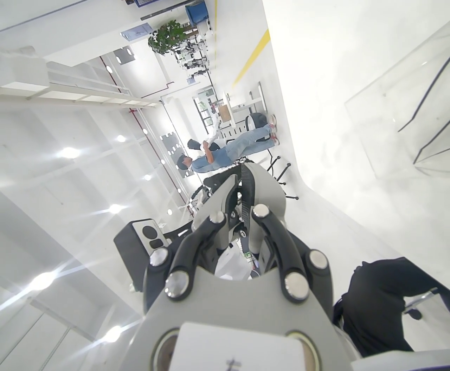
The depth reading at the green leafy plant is 432 centimetres.
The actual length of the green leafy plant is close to 107 centimetres.
